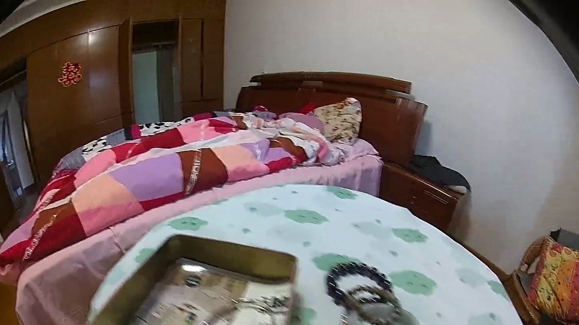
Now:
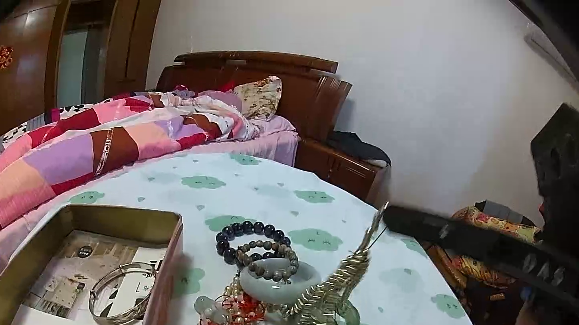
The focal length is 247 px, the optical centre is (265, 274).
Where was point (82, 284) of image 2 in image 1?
[193, 314]
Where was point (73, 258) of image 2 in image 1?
[181, 286]
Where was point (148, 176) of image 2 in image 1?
[249, 206]
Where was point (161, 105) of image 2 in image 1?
[245, 126]
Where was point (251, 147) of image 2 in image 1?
[338, 172]
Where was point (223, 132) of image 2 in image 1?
[310, 157]
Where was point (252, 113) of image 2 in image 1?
[335, 136]
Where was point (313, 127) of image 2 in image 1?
[394, 150]
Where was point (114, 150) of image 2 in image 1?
[203, 171]
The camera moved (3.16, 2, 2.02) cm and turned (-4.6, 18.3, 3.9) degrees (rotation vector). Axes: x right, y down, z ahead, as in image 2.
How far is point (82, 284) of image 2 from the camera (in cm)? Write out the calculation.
In image 1: (193, 314)
Lens distortion: too large to triangulate
Depth by eye ≈ 18.3 cm
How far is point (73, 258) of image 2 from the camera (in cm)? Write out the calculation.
In image 1: (181, 286)
Lens distortion: too large to triangulate
Depth by eye ≈ 20.0 cm
